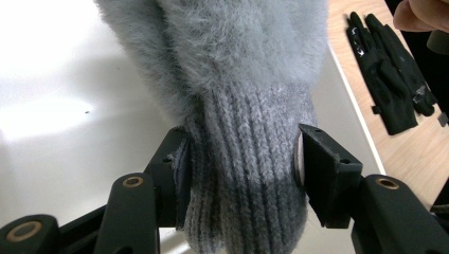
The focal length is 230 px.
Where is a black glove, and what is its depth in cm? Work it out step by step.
Location: (387, 87)
Edge pixels: (367, 30), (401, 131)
Size in pixels = √((401 - 367)² + (131 - 30)²) = 107 px
True size ≈ 17.9 cm
Distance from the camera = focal length · true size / size in pixels = 230 · 17.9 / 107 = 38.5 cm
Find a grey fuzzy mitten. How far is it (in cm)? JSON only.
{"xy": [227, 54], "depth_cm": 7.5}
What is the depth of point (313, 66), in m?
0.099
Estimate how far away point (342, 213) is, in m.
0.072
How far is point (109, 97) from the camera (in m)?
0.167
